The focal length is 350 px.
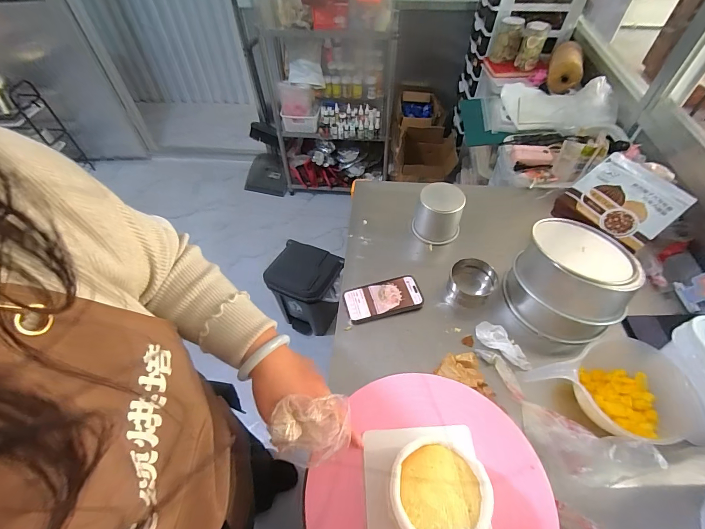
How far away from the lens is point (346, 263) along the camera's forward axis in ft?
4.28

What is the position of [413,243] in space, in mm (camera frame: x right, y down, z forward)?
(207, -70, 1175)

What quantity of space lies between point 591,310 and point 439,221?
0.33 meters

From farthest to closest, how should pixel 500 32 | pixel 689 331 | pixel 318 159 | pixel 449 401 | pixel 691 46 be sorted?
pixel 318 159
pixel 500 32
pixel 691 46
pixel 689 331
pixel 449 401

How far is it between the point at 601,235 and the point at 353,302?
507 mm

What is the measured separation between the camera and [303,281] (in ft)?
4.03

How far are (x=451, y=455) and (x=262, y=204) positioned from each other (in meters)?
1.76

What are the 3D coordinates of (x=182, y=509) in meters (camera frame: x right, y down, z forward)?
(-0.142, 0.205, 0.290)

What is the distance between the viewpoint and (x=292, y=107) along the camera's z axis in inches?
62.81

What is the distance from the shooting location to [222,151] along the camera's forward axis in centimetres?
212.3

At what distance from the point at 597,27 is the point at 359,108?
0.93m

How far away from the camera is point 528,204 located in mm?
1019

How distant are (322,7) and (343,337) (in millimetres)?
1271

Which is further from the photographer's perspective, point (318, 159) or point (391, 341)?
point (318, 159)

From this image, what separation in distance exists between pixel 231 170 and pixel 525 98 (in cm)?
158.7

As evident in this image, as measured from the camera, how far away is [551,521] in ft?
1.30

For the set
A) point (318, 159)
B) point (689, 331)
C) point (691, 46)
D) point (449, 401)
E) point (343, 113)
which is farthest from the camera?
point (318, 159)

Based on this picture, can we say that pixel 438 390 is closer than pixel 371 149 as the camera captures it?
Yes

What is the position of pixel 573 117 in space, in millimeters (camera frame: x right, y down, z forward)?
(654, -434, 1027)

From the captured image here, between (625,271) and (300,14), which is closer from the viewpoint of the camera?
(625,271)

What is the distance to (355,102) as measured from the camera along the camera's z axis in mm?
1586

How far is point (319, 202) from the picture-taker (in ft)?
6.11

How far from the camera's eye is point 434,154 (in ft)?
5.42
